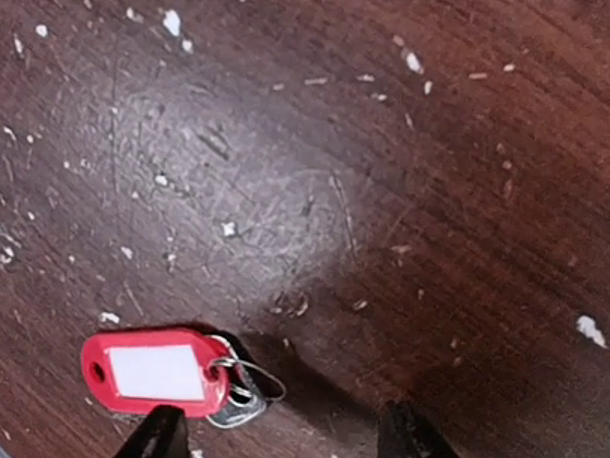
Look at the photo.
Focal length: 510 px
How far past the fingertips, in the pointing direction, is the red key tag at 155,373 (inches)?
About 0.9 in.
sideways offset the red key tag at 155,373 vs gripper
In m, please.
0.031 m to the left, roughly.
